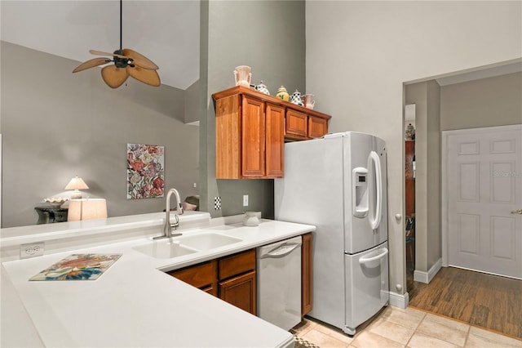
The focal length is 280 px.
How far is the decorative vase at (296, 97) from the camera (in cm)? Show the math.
Opposite edges: (296, 89), (296, 104)
Real span ~ 17.0 cm
Span in pixels = 104 - 89 = 15 px
Distance = focal length * real span / span in pixels = 280 * 17.0 / 15 = 317.3 cm
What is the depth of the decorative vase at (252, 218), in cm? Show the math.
Opposite edges: (243, 220), (259, 220)
Real span ~ 15.0 cm
Span in pixels = 259 - 243 = 16 px
Distance = focal length * real span / span in pixels = 280 * 15.0 / 16 = 262.5 cm
